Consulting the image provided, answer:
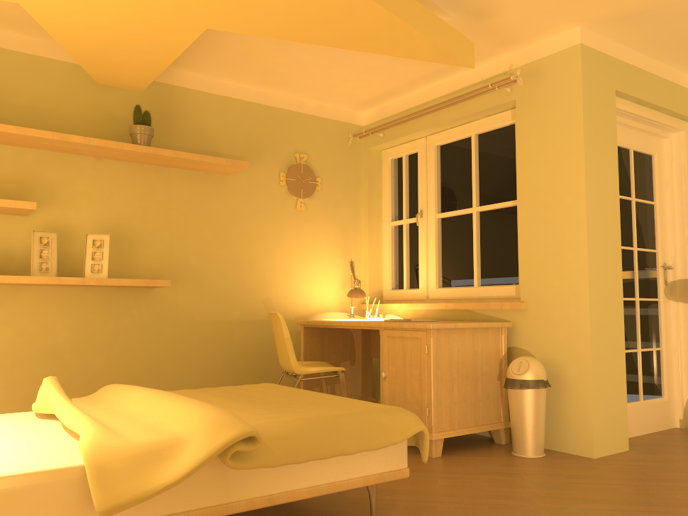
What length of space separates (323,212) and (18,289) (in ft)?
7.21

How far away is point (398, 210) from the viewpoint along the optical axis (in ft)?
16.4

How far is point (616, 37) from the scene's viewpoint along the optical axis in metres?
3.71

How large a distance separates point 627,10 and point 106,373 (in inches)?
143

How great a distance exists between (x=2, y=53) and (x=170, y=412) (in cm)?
268

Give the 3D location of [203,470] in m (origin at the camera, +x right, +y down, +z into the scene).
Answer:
(-0.42, 0.64, 1.88)

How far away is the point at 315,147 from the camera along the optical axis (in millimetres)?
4870

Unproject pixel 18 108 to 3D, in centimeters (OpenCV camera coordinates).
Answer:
(-189, -87, 365)

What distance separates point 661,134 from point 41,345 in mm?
4212

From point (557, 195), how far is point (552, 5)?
103 centimetres

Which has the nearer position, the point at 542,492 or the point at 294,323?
the point at 542,492

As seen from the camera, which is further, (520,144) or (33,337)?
(520,144)

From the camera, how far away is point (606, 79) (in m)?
3.68

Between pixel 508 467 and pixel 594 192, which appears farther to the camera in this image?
pixel 594 192

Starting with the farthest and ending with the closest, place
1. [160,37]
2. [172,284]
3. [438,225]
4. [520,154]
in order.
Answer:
[438,225]
[172,284]
[520,154]
[160,37]

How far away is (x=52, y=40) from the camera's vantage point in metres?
3.76

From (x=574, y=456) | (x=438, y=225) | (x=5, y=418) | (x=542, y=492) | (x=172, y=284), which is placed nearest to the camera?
(x=5, y=418)

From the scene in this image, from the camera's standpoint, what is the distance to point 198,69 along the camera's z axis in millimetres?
4204

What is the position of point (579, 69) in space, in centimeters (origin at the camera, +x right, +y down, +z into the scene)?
(133, -107, 355)

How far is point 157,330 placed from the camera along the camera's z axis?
159 inches

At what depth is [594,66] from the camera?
3.61 metres

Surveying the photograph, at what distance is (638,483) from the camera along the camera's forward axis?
9.49 ft

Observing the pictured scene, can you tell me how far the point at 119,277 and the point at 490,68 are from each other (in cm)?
272
